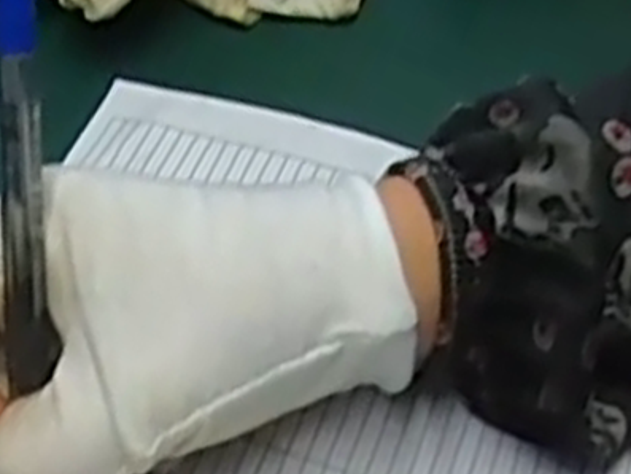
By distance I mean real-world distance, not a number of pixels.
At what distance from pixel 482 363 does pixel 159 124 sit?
13.8 centimetres

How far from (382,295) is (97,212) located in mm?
60

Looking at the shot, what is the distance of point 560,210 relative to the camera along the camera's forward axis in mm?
255

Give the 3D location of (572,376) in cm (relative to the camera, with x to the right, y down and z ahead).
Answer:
(5.2, 2.8, 25.7)

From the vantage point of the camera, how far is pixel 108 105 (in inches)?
14.86

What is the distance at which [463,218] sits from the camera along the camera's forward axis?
265mm

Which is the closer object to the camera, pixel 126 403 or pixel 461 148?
pixel 126 403

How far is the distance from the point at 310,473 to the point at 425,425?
0.097ft

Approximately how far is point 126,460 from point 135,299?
3.0 cm

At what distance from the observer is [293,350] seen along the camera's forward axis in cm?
25.4

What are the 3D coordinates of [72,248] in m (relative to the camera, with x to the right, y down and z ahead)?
(-0.049, 0.002, 0.249)

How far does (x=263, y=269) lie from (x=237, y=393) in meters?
0.025

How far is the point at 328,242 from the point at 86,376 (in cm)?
5.6

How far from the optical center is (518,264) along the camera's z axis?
0.852ft

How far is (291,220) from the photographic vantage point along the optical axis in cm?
26.0

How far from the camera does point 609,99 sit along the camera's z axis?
28.1 cm

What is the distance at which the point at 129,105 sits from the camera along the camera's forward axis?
1.232 feet

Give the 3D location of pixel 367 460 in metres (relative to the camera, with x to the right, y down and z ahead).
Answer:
(0.012, 0.051, 0.295)

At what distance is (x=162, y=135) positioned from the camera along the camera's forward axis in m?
0.369
